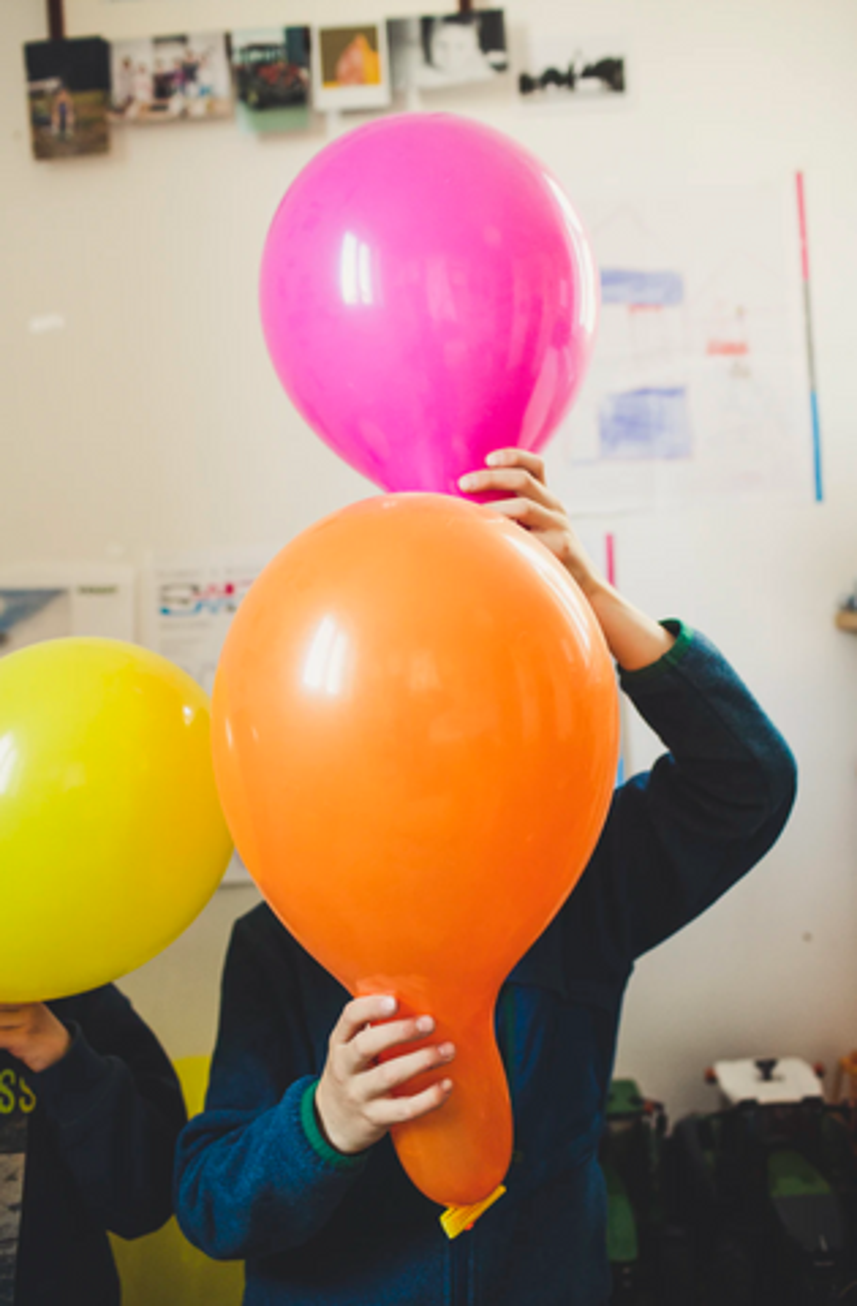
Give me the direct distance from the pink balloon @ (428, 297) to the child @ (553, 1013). 0.483 m
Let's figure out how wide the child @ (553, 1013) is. 0.261 m
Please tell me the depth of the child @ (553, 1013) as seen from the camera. 0.797 m
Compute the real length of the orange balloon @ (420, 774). 0.335 m
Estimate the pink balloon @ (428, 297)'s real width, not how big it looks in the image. 0.195 m
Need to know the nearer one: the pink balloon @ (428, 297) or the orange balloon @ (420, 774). the orange balloon
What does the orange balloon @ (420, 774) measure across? 0.186 m
